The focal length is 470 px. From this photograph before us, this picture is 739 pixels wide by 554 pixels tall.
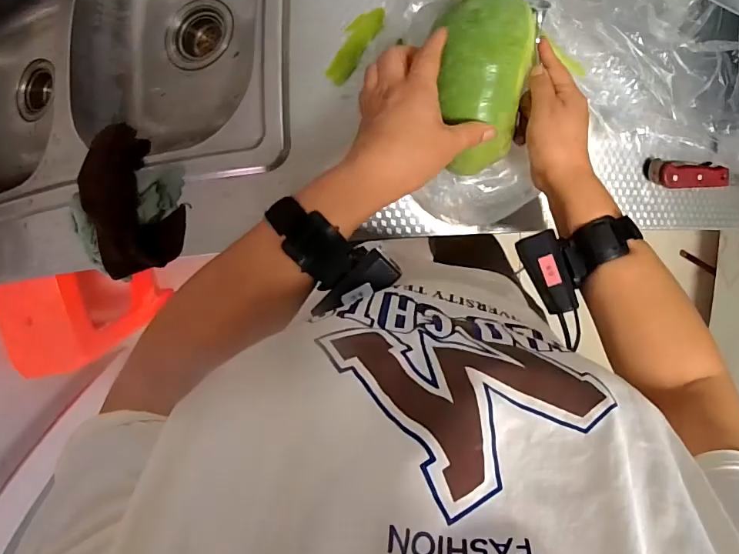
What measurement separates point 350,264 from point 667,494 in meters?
0.253

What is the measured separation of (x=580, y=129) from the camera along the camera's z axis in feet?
1.180

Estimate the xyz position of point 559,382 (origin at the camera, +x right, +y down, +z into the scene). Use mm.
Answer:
(100, 56, 233)

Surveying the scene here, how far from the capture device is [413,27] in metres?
0.417

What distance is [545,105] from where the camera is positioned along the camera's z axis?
1.202 feet

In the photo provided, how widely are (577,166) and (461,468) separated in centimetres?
27.2

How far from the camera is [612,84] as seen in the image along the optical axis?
446mm

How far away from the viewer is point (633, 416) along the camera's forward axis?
21.7 cm

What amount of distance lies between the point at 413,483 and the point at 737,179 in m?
0.568

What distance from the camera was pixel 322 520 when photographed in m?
0.170

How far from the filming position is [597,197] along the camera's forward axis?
34.3 centimetres

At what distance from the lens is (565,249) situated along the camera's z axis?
35.8 cm

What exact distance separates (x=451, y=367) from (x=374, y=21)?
1.209ft

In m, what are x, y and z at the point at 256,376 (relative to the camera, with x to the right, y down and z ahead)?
(-0.059, 0.049, 0.235)

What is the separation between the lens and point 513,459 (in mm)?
206

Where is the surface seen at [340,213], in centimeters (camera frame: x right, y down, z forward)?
(-2.1, -4.3, 32.2)
